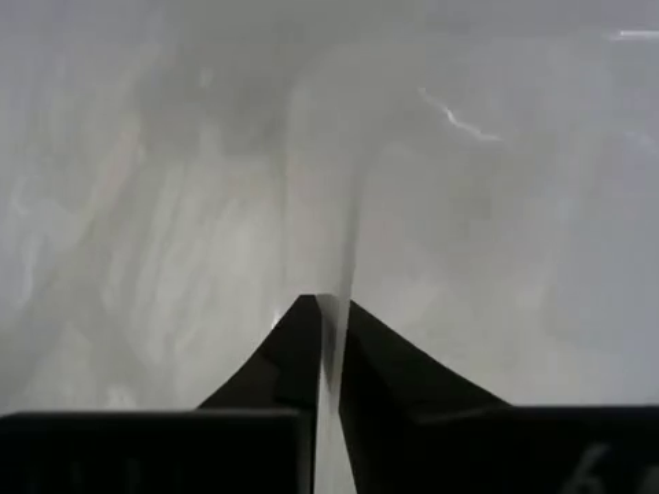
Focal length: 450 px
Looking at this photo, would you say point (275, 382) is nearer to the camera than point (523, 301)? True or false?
true
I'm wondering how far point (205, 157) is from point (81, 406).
146mm
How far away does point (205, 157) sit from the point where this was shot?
172mm
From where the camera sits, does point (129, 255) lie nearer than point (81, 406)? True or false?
true
